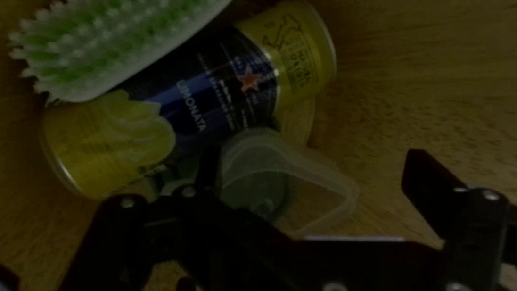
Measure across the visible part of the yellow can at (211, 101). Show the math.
Actual size: about 14.4 cm
Opposite edges: (57, 174), (332, 44)
Apparent size = sqrt((332 - 57)^2 + (174 - 44)^2) = 304 px
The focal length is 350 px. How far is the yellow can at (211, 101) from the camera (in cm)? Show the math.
Distance = focal length * actual size / apparent size = 350 * 14.4 / 304 = 16.6 cm
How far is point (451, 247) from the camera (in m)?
0.083
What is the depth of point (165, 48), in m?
0.150
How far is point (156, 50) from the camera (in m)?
0.149
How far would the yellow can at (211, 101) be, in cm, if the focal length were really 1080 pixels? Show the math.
Distance = focal length * actual size / apparent size = 1080 * 14.4 / 304 = 51.2 cm
